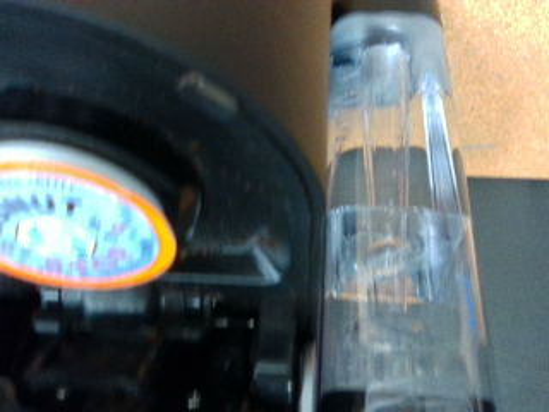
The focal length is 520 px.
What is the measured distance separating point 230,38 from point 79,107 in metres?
0.034

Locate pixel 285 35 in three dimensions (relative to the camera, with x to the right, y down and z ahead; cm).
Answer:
(0.0, -3.6, 11.0)

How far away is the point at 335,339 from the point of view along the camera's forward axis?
23.6cm

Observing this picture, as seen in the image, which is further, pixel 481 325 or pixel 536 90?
pixel 536 90

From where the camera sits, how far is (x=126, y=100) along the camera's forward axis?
0.338 feet

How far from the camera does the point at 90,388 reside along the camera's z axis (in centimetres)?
14.1

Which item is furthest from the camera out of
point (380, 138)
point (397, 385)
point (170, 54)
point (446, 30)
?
point (446, 30)

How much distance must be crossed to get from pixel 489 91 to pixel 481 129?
0.152 ft

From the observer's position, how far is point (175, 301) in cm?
16.0

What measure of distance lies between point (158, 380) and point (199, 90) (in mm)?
97

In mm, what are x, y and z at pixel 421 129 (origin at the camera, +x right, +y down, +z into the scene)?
(83, -46, 318)

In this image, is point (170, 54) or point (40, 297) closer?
point (170, 54)

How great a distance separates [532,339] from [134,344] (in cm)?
40.9

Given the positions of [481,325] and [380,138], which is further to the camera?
[380,138]

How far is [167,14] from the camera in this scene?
84 mm

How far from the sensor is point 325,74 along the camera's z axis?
13.2cm

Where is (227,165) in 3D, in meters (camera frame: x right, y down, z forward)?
(-0.013, -0.009, 0.118)

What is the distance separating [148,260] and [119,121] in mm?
35

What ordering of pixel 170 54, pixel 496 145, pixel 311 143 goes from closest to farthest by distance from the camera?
pixel 170 54, pixel 311 143, pixel 496 145

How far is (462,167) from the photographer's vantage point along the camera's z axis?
30.1 cm

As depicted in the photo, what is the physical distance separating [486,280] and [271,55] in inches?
17.17

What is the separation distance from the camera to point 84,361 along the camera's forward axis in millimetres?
146

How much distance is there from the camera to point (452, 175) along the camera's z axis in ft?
0.958
